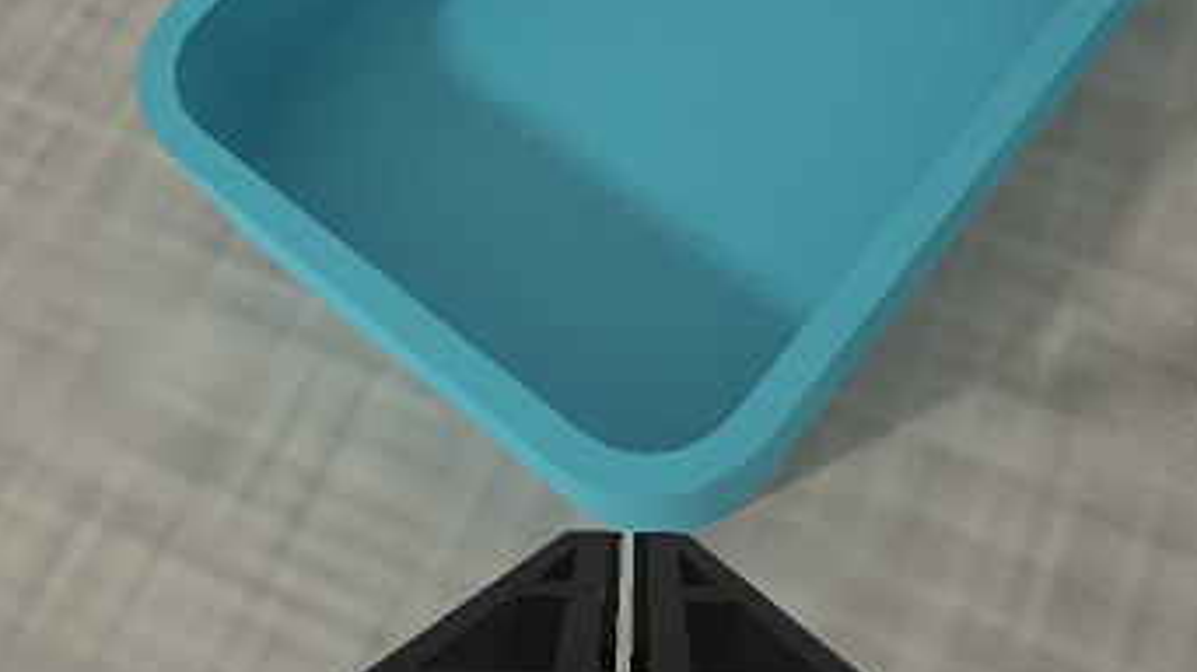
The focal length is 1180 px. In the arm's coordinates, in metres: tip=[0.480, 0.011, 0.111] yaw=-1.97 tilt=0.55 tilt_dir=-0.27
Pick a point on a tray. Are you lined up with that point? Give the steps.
Tray: pixel (694, 22)
Going straight down, the gripper lands at: (646, 591)
Offset right in the image ≈ 0.005 m
Offset up in the image ≈ 0.098 m
Image right, in the arm's axes = (cos(yaw), sin(yaw)) = (cos(-1.97), sin(-1.97)) = (-0.389, -0.921)
Image up, in the arm's axes = (-sin(yaw), cos(yaw)) = (0.921, -0.389)
Move = offset right × image right + offset up × image up = 0.005 × (-0.389, -0.921) + 0.098 × (0.921, -0.389) = (0.088, -0.043) m
New position = tip + move = (0.480, 0.011) + (0.088, -0.043) = (0.568, -0.032) m
Length of the move = √(0.088² + (-0.043)²) = 0.098 m
Lined up (within 0.02 m)? 0.098 ≥ 0.02, so no
